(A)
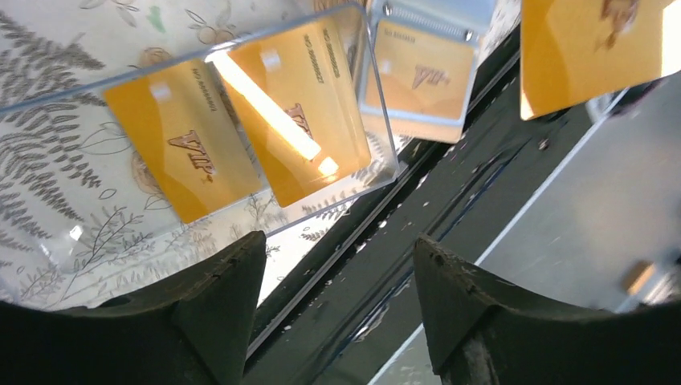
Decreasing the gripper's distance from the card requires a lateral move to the left.
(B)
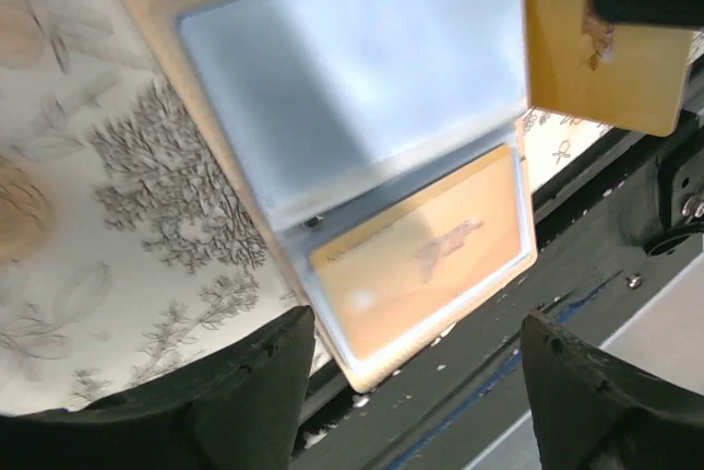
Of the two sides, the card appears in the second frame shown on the right.
